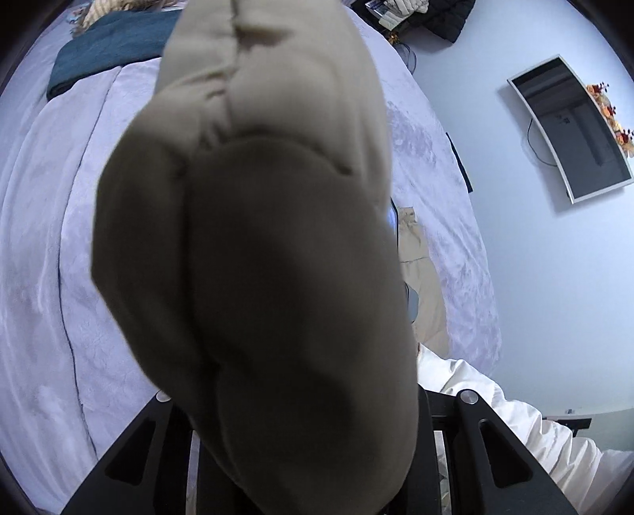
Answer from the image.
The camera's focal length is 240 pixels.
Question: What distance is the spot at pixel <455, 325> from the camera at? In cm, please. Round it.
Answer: ~47 centimeters.

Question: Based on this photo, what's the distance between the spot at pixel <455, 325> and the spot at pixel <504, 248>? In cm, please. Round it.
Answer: ~88 centimeters.

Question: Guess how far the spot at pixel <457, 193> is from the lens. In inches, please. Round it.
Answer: ~23 inches.

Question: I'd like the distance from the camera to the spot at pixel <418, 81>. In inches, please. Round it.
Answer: ~51 inches.

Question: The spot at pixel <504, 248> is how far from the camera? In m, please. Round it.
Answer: ~1.00 meters.

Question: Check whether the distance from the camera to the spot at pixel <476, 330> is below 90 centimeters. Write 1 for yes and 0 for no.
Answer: 1

